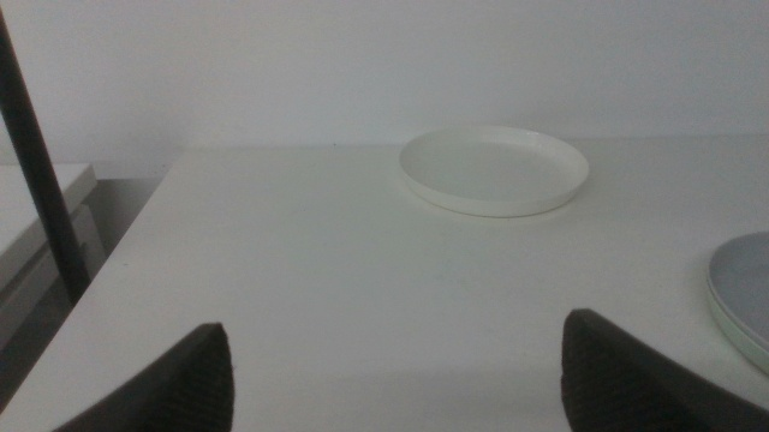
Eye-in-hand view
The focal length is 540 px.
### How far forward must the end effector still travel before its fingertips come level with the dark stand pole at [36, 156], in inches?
11.5 inches

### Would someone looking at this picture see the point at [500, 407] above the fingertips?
no

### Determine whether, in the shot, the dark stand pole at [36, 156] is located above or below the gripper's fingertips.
above

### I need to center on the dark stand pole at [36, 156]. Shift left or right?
left

